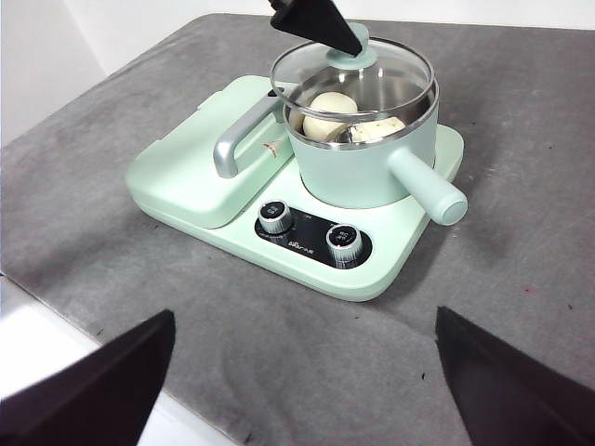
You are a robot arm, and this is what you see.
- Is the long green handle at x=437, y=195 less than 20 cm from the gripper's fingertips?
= no
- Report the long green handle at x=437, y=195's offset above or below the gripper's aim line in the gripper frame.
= 3.4 cm down
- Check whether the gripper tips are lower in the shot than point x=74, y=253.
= yes
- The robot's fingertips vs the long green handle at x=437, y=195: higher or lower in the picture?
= lower
